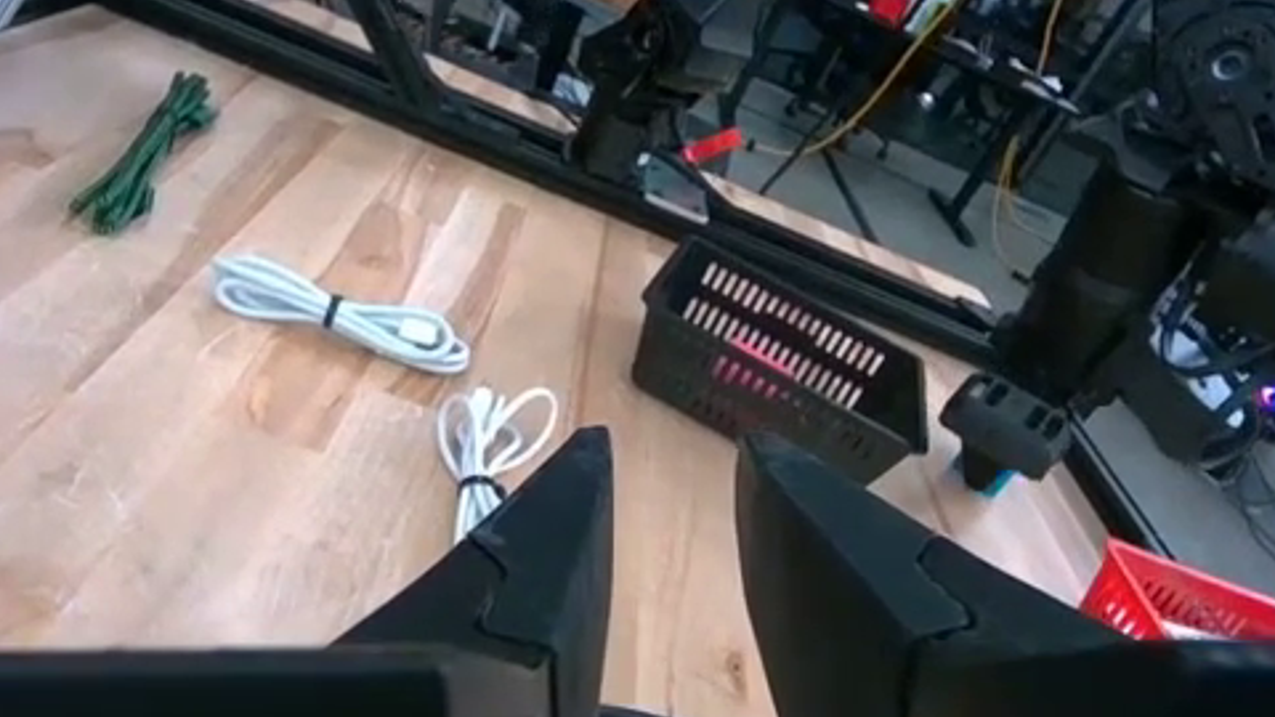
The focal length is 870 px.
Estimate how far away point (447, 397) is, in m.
0.386
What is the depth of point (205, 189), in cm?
44.1
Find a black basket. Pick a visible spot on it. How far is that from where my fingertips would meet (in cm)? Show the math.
Where the fingertips would meet: pixel (694, 475), depth: about 10.9 cm
Black basket: pixel (758, 359), depth: about 42.1 cm
Ahead = object depth - fingertip depth = 42.1 - 10.9 = 31.2 cm
Right of the fingertips: about 6.1 cm
Down from the fingertips: about -0.3 cm
Distance = sqrt(ahead^2 + right^2 + down^2) = sqrt(31.2^2 + 6.1^2 + (-0.3)^2) = 31.8 cm
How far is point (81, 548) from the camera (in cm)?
25.7
